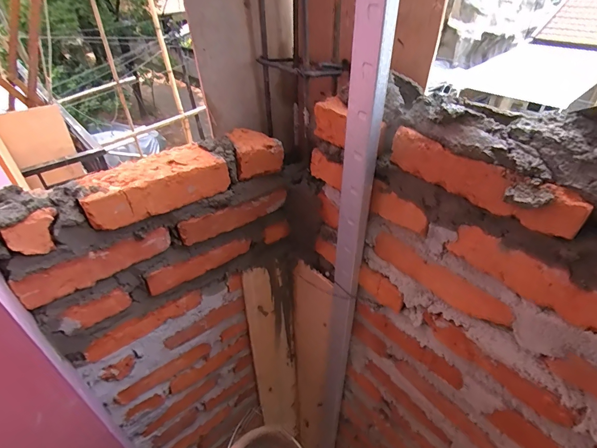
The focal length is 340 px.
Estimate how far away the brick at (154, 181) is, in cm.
48.0
